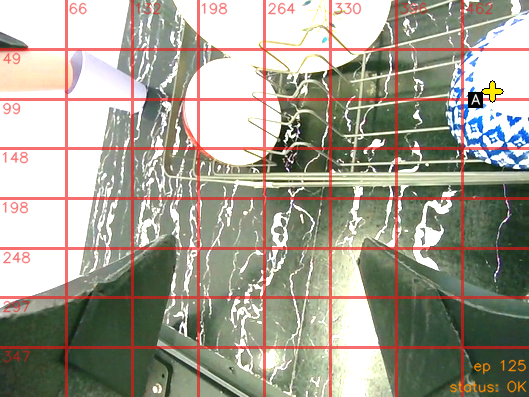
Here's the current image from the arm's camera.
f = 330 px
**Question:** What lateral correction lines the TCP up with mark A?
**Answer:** Estimate: 15.6 centimetres right.

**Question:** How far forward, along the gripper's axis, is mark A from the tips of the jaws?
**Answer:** About 11.7 centimetres, forward only.

